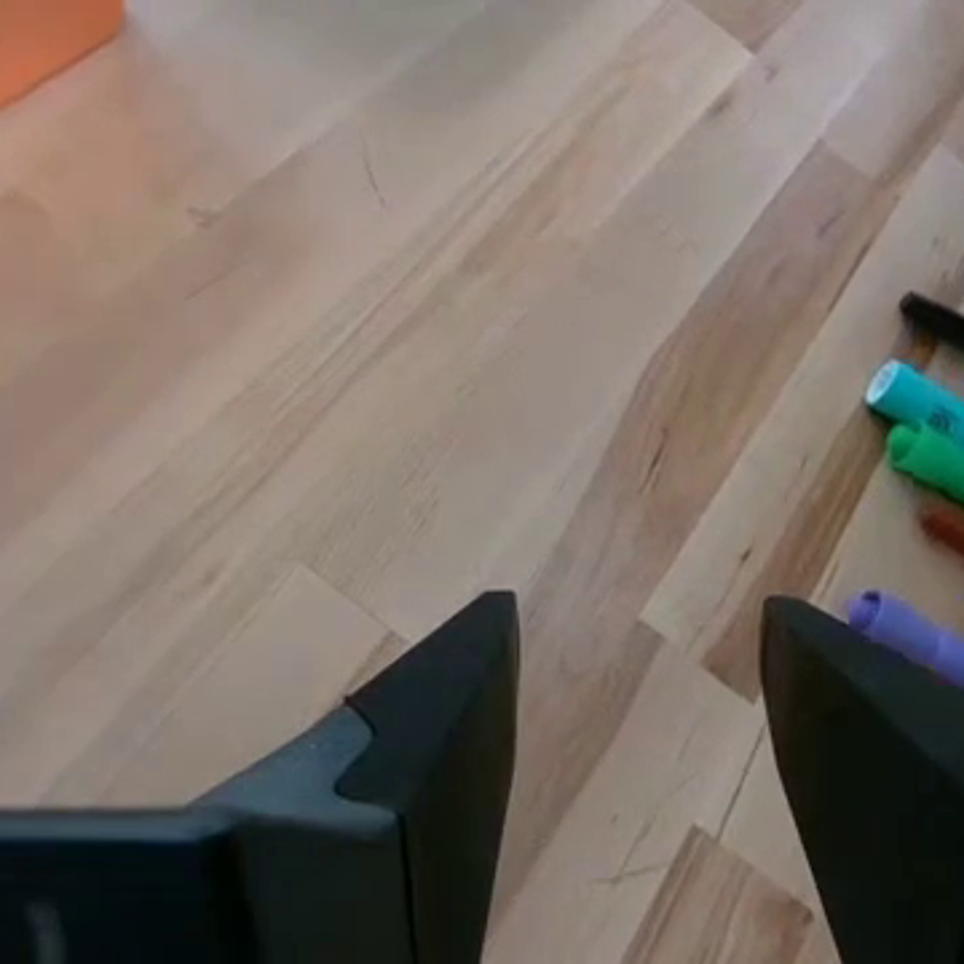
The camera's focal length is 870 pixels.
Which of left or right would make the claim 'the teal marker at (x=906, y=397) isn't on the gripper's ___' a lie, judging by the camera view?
right
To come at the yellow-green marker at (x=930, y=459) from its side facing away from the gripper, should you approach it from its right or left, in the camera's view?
right
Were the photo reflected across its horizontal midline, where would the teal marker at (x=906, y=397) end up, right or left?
right
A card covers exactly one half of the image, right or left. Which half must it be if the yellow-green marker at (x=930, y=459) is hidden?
right
